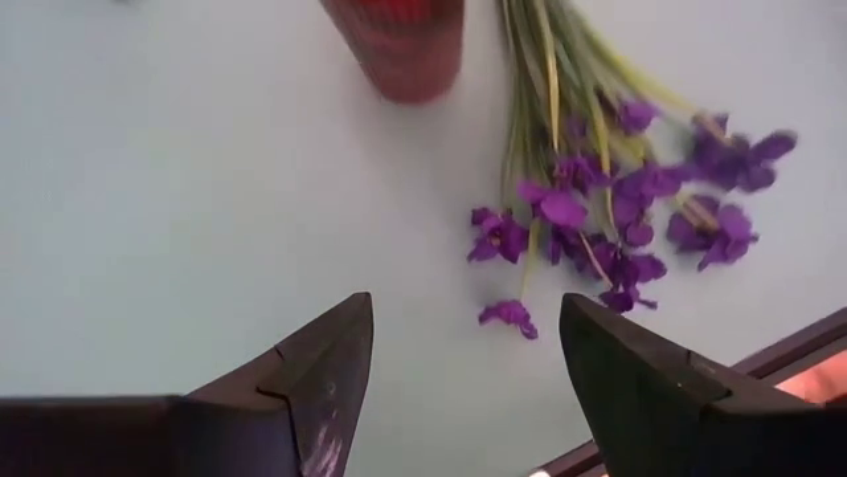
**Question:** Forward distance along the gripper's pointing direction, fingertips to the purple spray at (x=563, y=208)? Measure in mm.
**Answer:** 90

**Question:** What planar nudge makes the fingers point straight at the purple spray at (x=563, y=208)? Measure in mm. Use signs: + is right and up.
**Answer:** [49, 1]

